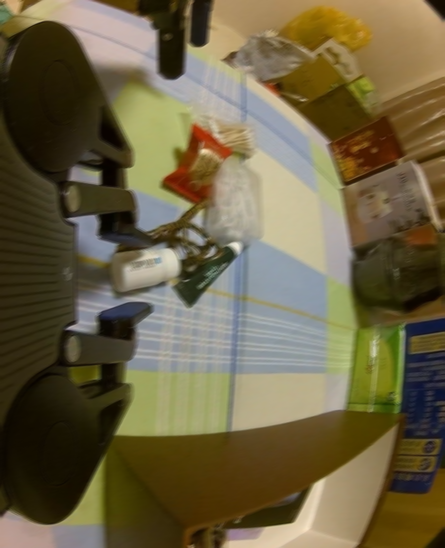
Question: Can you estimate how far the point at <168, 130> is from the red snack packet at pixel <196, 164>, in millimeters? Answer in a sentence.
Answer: The real-world distance between the red snack packet at pixel <196, 164> and the point at <168, 130> is approximately 65mm.

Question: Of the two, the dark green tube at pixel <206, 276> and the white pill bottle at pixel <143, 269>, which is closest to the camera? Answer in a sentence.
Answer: Comparing the dark green tube at pixel <206, 276> with the white pill bottle at pixel <143, 269>, the nearer to the camera is the white pill bottle.

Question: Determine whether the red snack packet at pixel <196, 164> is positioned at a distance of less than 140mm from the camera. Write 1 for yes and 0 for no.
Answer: 0

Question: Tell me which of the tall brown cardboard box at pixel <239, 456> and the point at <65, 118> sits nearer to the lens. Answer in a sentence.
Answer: Depth-wise, of the tall brown cardboard box at pixel <239, 456> and the point at <65, 118>, the nearer is the point at <65, 118>.

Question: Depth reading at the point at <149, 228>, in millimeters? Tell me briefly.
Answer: From the lens, the point at <149, 228> is about 208mm away.

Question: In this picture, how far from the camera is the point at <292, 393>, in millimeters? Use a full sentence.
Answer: The distance between the camera and the point at <292, 393> comes out to 270mm.

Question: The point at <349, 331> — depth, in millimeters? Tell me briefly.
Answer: From the lens, the point at <349, 331> is about 378mm away.

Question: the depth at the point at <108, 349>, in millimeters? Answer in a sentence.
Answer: In camera coordinates, the point at <108, 349> has a depth of 76mm.

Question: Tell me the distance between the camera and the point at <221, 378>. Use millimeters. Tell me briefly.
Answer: Measured from the camera, the point at <221, 378> is 220mm away.

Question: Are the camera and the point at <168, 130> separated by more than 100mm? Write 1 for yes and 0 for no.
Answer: 1

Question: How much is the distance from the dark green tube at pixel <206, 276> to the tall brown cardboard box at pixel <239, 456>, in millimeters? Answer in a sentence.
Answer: Going straight from the dark green tube at pixel <206, 276> to the tall brown cardboard box at pixel <239, 456> covers 149mm.

